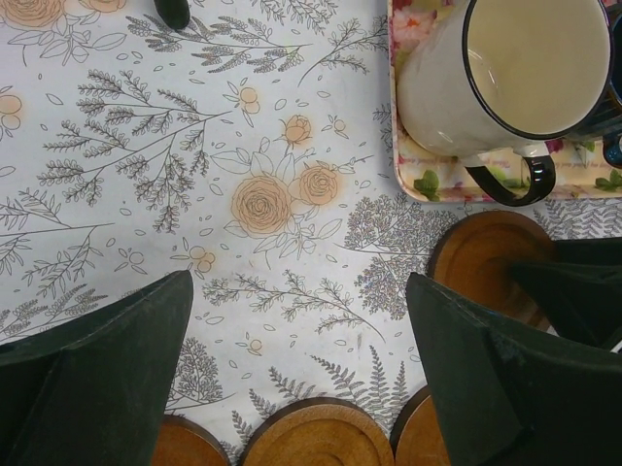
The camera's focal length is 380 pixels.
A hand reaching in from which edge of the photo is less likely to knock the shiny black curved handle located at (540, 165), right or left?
left
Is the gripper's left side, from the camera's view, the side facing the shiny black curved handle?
no
